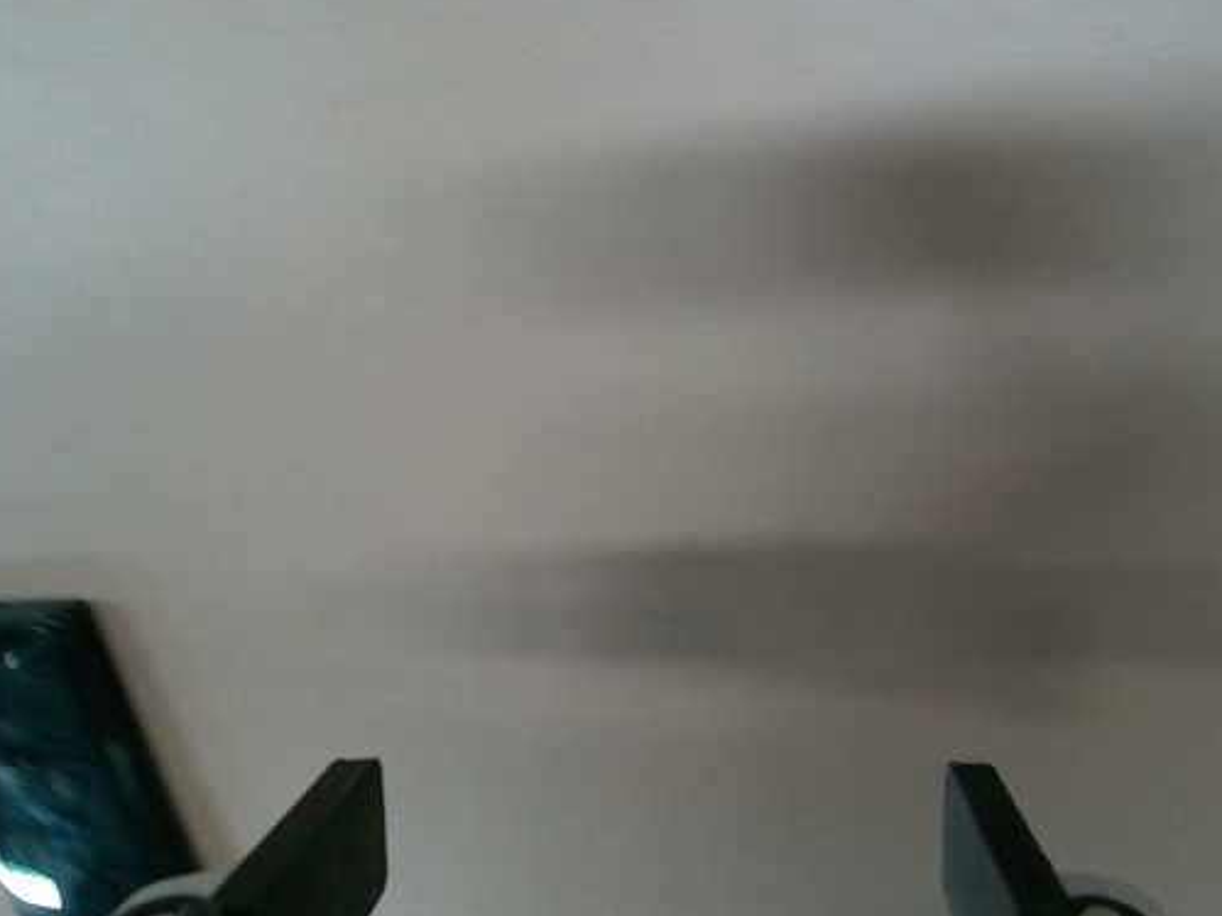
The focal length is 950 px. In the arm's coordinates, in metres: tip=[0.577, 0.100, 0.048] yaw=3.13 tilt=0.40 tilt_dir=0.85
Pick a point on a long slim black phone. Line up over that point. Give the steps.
Long slim black phone: at (45, 748)
Going straight down, the gripper lands at: (742, 615)
Gap right in the image ~ -0.210 m
Gap up in the image ~ -0.072 m
Image right, in the arm's axes = (cos(yaw), sin(yaw)) = (cos(3.13), sin(3.13)) = (-1.000, 0.012)
Image up, in the arm's axes = (-sin(yaw), cos(yaw)) = (-0.012, -1.000)
Move = gap right * image right + gap up * image up = -0.210 * (-1.000, 0.012) + (-0.072) * (-0.012, -1.000) = (0.211, 0.069) m
Goal = tip + move = (0.577, 0.100) + (0.211, 0.069) = (0.788, 0.169) m
Distance to move = sqrt(0.211**2 + 0.069**2) = 0.222 m
Lined up to begin with (within 0.02 m)? 0.222 >= 0.02, so no
